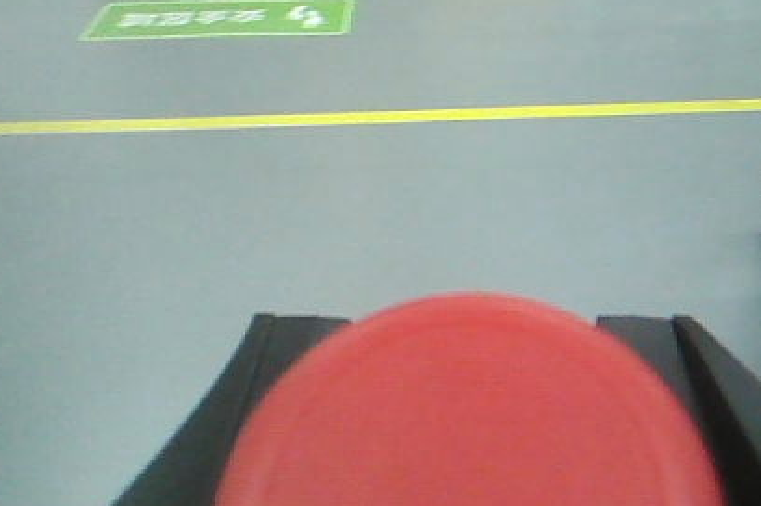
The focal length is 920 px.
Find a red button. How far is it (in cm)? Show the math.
Pixel: (470, 455)
Edge pixels: (232, 454), (706, 454)
Apparent size = 706 - 232 = 474 px
True size ≈ 4.3 cm
Distance = focal length · true size / apparent size = 920 · 4.3 / 474 = 8.3 cm
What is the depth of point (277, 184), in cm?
197.0
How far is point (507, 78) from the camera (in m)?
2.379
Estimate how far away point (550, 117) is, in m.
2.202
